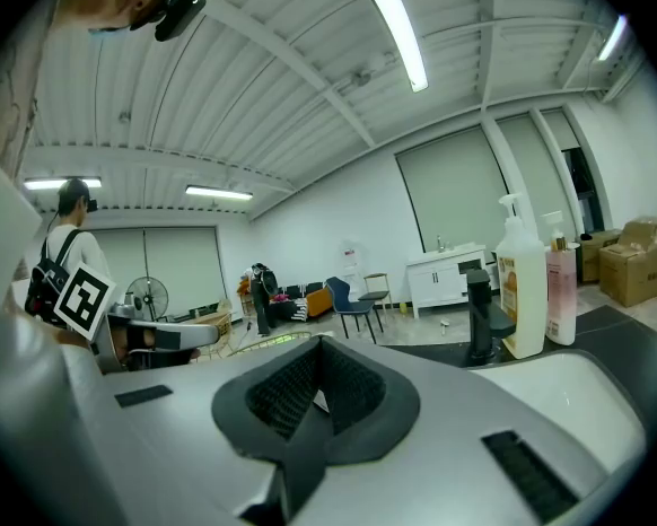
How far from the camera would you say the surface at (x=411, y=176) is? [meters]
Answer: Looks like 2.47m.
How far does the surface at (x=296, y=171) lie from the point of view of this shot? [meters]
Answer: Its depth is about 3.04m.
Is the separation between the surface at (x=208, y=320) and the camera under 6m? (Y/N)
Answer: Y.
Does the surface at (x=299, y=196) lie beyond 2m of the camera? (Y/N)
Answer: Y.
